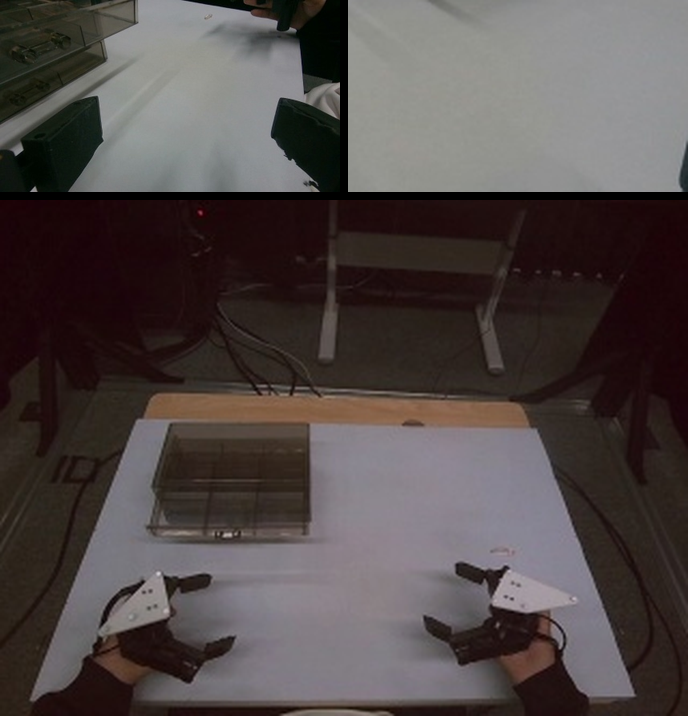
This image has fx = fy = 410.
<question>How far does the camera sit from the point at (500, 149)? I need it in cm. Leave out the unit.</question>
<answer>20.2</answer>
<question>The point at (592, 174) or the point at (645, 53), which one's closer?</question>
<answer>point at (592, 174)</answer>
<question>Depth of the point at (465, 44) from the viewer? I need it in cm. Leave out the unit.</question>
<answer>27.4</answer>
